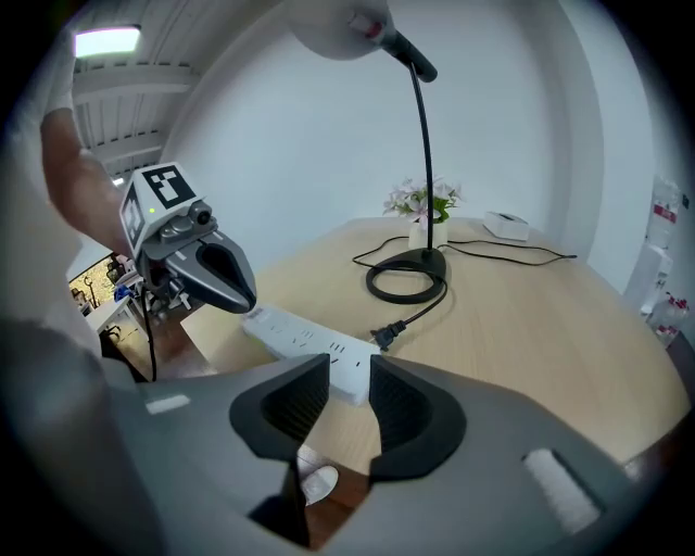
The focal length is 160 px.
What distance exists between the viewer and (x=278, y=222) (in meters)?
1.311

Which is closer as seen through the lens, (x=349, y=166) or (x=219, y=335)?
(x=219, y=335)

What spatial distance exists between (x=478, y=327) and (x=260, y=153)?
1622 mm

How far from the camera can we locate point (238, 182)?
50.60 inches

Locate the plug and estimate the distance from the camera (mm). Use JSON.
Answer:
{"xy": [388, 336], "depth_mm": 179}

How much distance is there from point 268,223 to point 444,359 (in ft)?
5.168

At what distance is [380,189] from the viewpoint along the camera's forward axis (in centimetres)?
86.6

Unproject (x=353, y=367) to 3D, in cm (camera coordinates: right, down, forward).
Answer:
(0.5, 8.3, 13.7)

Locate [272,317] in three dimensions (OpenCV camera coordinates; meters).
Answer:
(-0.105, 0.058, 0.211)

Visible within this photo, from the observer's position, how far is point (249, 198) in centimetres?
132.1

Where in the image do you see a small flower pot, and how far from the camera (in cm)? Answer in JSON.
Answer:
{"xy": [426, 207], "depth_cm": 33.1}

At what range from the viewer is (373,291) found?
278 millimetres

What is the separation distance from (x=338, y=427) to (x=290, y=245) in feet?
4.673

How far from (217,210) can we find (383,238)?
2135 mm

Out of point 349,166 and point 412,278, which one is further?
point 349,166

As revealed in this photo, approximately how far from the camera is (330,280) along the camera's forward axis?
0.345m

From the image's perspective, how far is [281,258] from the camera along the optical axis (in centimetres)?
51.9

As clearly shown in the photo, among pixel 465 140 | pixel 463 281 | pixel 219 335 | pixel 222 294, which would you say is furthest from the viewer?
pixel 465 140

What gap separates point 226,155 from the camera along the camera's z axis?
3.881 ft
